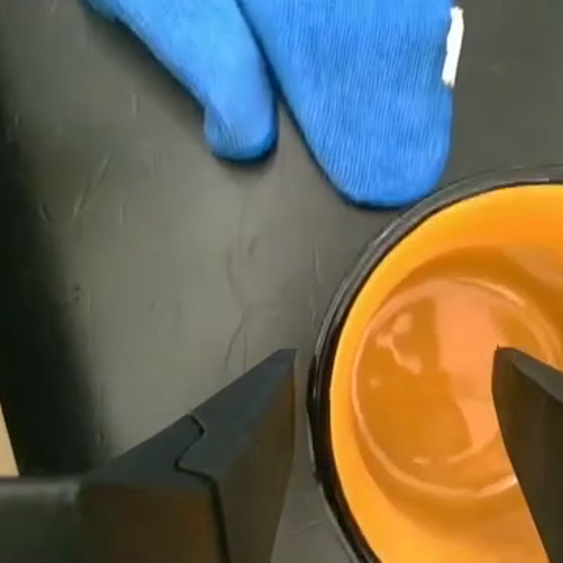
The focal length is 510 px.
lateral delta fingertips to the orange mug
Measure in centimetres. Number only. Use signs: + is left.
-4.9
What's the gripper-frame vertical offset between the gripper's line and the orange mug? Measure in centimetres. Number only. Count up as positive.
0.9
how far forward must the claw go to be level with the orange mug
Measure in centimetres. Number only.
5.2
